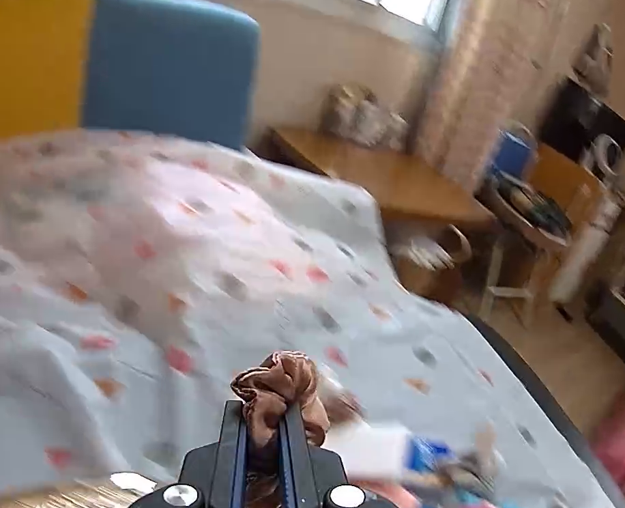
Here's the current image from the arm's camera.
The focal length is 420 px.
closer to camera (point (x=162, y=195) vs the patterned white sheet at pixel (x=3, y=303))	The patterned white sheet at pixel (x=3, y=303)
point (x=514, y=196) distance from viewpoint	1.56 m
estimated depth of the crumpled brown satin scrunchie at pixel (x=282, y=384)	0.11 m
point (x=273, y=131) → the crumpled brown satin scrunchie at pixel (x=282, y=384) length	1.18 m
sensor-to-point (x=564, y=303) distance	2.19 m
